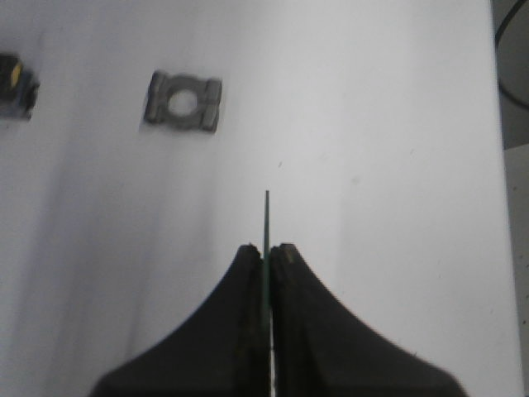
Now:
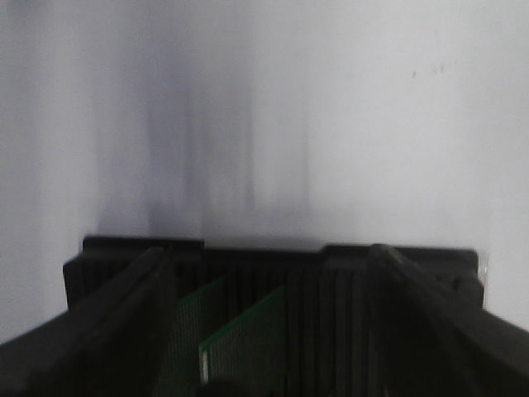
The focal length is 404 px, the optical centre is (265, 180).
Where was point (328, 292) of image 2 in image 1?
out of view
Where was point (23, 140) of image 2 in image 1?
out of view
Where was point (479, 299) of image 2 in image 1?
out of view
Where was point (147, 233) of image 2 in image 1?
out of view
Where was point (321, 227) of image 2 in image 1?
out of view
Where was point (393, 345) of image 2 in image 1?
on the gripper
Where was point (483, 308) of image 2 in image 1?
out of view
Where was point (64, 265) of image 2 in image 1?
out of view
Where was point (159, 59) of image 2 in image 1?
[49, 243]
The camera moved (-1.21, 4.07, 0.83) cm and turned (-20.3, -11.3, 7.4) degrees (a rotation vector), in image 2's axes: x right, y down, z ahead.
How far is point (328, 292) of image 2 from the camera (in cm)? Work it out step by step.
Match in image 1: out of view, so can't triangulate
Depth by eye ≈ 23.9 cm
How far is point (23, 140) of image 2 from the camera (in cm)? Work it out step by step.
Match in image 1: out of view, so can't triangulate
Depth by eye ≈ 31.1 cm
